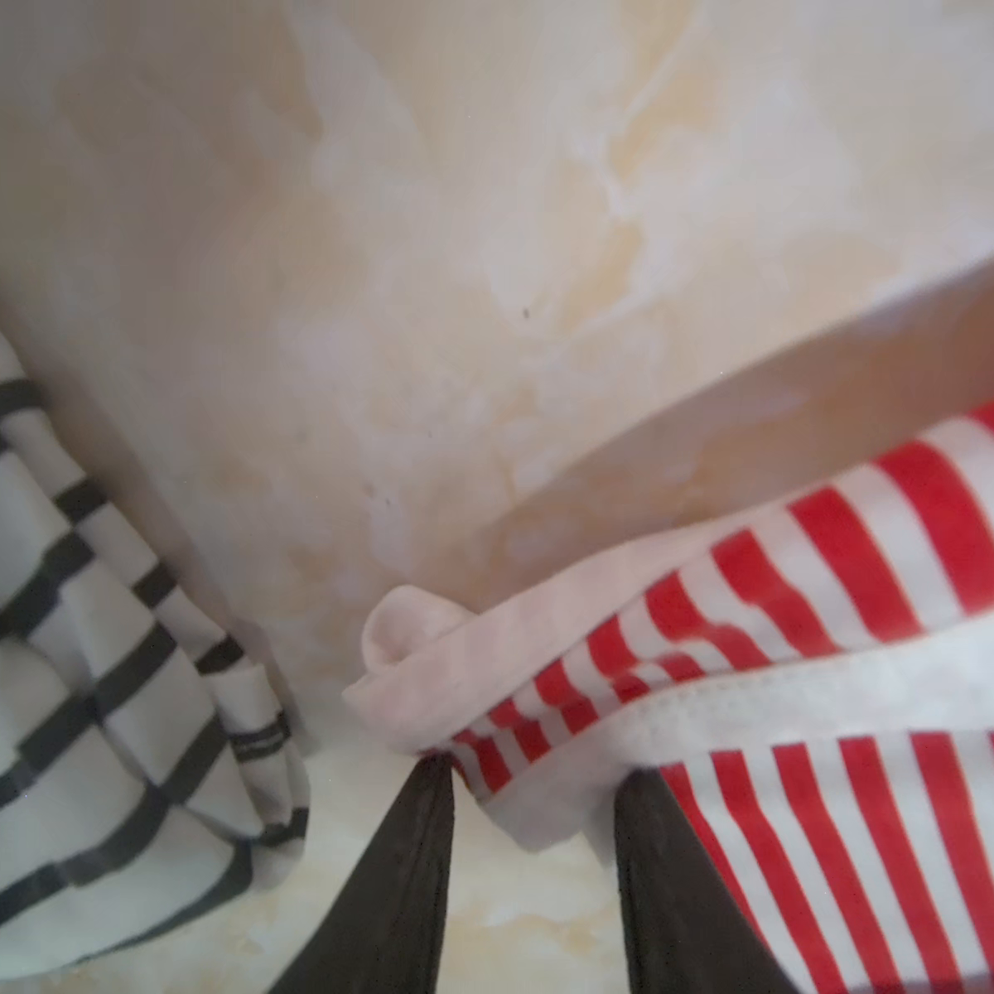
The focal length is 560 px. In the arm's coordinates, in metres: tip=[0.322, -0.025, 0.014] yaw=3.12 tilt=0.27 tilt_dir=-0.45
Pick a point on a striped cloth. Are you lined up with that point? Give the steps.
Striped cloth: pixel (1, 826)
Spot straight below the gripper: (517, 804)
Offset right in the image ~ -0.095 m
Offset up in the image ~ -0.011 m
Image right, in the arm's axes = (cos(yaw), sin(yaw)) = (cos(3.12), sin(3.12)) = (-1.000, 0.022)
Image up, in the arm's axes = (-sin(yaw), cos(yaw)) = (-0.022, -1.000)
Move = offset right * image right + offset up * image up = -0.095 * (-1.000, 0.022) + (-0.011) * (-0.022, -1.000) = (0.095, 0.009) m
Target = tip + move = (0.322, -0.025) + (0.095, 0.009) = (0.417, -0.016) m
Length of the move = sqrt(0.095**2 + 0.009**2) = 0.095 m
Lined up (within 0.02 m)? 0.095 >= 0.02, so no
